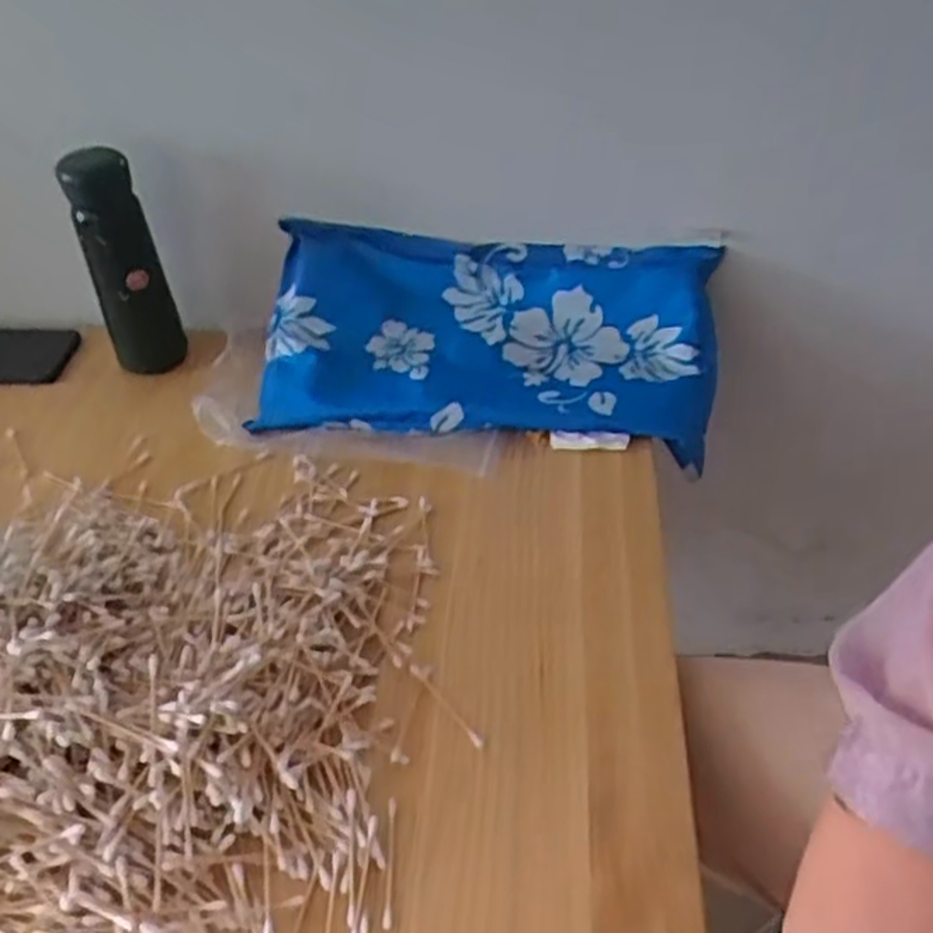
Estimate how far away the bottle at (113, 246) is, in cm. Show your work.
Edge pixels: (84, 147), (160, 373)
Real size ~ 19.4 cm
Apparent size = sqrt((160 - 84)**2 + (373 - 147)**2) = 238 px
Focal length ~ 910 px
Depth = focal length * real size / apparent size = 910 * 19.4 / 238 = 74.2 cm
